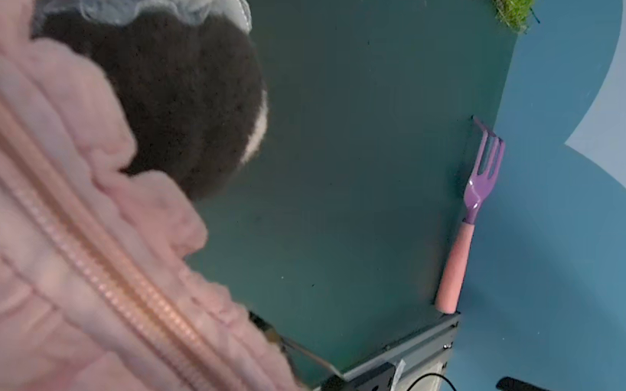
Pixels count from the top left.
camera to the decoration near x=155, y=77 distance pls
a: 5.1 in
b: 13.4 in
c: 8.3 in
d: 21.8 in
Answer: a
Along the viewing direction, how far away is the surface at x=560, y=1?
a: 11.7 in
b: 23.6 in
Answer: b
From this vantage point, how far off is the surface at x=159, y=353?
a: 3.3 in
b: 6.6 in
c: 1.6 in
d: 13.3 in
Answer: a
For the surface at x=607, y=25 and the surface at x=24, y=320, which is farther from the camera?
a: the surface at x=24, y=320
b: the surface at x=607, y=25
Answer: b
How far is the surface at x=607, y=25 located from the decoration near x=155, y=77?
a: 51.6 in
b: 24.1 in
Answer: b
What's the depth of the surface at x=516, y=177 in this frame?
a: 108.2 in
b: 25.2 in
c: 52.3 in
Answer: b
